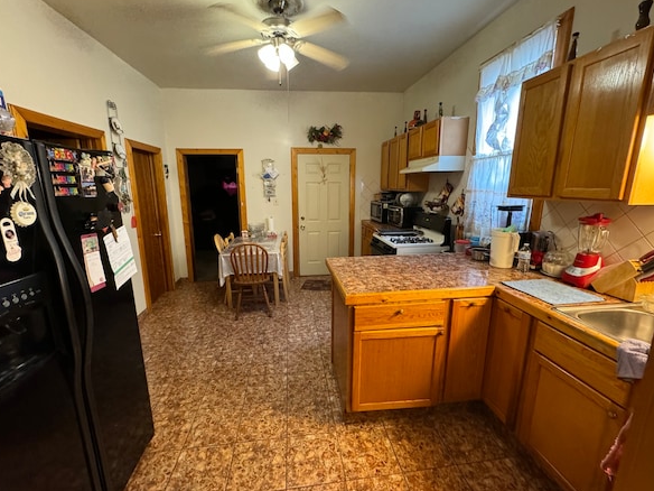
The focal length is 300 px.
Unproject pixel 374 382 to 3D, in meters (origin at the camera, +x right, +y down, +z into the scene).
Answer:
(0.28, 0.81, 1.78)

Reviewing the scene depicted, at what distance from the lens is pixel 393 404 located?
1.83 m

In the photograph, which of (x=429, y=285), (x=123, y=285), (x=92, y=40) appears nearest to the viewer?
(x=123, y=285)

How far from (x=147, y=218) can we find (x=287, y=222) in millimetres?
1867

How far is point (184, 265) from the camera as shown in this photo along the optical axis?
4576mm

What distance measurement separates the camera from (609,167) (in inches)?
55.1

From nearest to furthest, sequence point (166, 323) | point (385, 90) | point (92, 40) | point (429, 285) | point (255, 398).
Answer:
point (429, 285)
point (255, 398)
point (92, 40)
point (166, 323)
point (385, 90)

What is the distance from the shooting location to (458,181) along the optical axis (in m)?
3.14

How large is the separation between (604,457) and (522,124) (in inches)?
68.4

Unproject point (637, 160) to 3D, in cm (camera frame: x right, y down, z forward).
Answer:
(133, -36, 131)

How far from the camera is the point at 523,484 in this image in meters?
1.52

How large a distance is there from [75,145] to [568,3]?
12.3 ft

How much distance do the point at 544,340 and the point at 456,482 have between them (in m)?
0.85

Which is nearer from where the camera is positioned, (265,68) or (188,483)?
(188,483)

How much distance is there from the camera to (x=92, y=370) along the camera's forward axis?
48.8 inches

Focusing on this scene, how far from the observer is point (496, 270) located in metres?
2.06

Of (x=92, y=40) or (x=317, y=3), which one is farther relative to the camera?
(x=92, y=40)

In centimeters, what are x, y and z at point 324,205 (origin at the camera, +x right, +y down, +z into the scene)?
(-5, -61, 468)

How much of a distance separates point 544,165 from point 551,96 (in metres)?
0.37

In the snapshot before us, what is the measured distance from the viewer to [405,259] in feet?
7.55

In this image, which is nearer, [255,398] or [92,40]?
[255,398]

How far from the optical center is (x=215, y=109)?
4.19 m

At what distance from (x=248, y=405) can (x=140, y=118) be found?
11.0 feet
